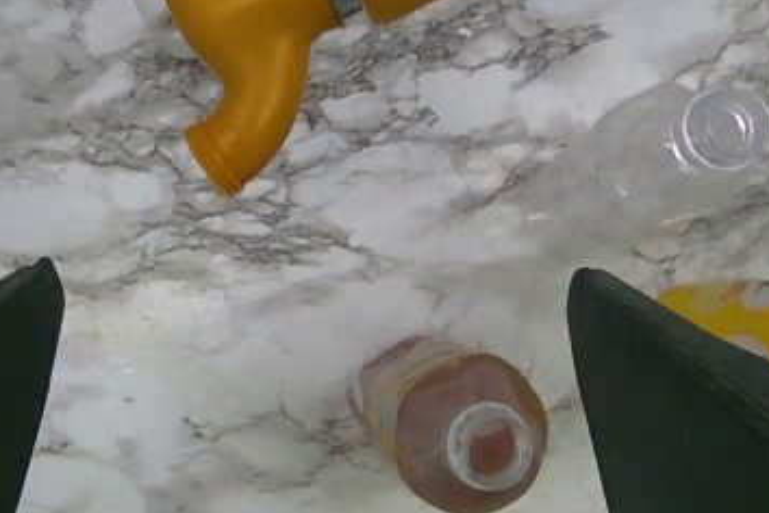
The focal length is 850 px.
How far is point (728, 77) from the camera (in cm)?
53.0
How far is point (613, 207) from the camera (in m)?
0.363
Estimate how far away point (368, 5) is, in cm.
19.8
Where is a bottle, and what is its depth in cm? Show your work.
Pixel: (448, 411)
Edges: (398, 466), (518, 373)
Apparent size = sqrt((518 - 398)**2 + (466 - 373)**2) = 152 px
True size ~ 6.0 cm
Depth = focal length * true size / apparent size = 850 * 6.0 / 152 = 33.6 cm
